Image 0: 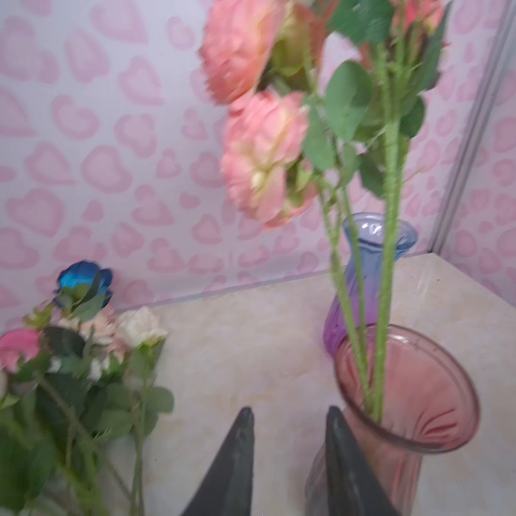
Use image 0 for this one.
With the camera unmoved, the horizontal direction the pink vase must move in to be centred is left.
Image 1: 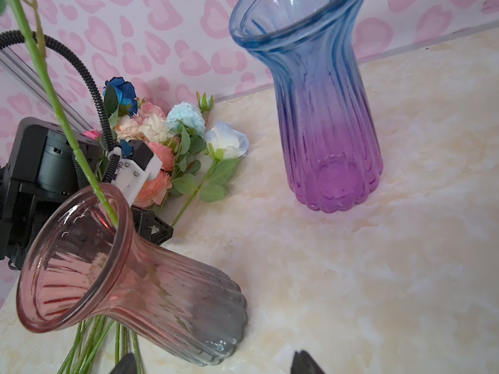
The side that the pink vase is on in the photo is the left.
